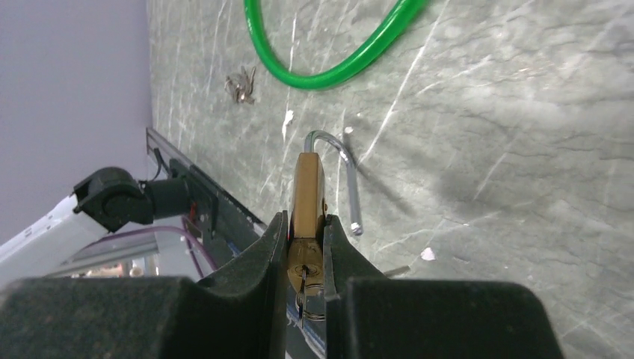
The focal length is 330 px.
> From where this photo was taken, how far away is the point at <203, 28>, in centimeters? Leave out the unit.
43.4
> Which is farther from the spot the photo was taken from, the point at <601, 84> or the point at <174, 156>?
point at <174, 156>
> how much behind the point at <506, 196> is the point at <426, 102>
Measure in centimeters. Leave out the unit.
2.8
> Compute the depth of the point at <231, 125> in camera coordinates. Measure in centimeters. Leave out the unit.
40.4
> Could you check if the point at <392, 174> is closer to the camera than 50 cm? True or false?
True.
